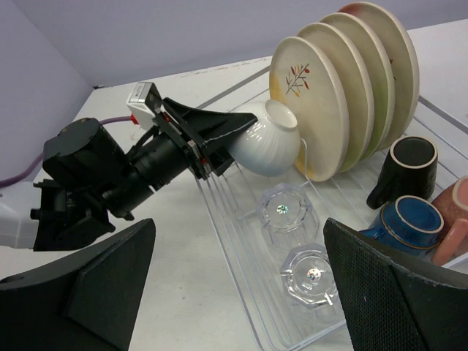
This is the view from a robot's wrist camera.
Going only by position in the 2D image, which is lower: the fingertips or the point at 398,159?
In the 2D image, the fingertips appear lower than the point at 398,159.

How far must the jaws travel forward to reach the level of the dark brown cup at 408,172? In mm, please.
About 139 mm, forward only.

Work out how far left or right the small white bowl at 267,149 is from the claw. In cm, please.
About 3.6 cm right, I think.

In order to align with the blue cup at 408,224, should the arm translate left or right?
Pretty sure it's right.

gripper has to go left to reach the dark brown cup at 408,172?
No.

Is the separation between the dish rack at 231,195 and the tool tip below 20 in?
Yes.

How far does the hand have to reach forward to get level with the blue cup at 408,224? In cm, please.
Close to 7.1 cm.

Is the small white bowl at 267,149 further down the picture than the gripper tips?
No.

